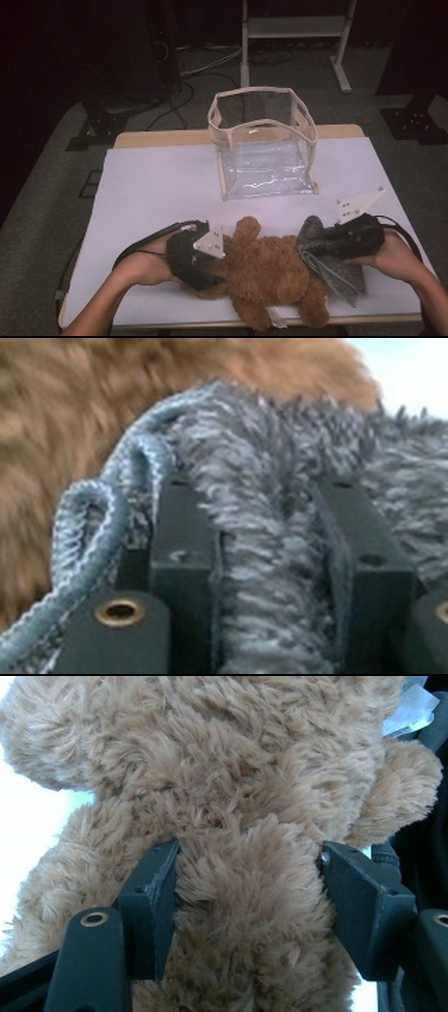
Estimate how far the bear located at (23,348) lies from the surface at (279,380) in the physical scene. [meters] Reply in plain English. I'd say 0.063 m.
Give the depth of the surface at (240,422) relative to the camera. [meters] Reply in plain English. 0.118 m or so.
Say how far the surface at (238,555) is from the surface at (240,422). [meters] Reply in plain English. Looks like 0.039 m.
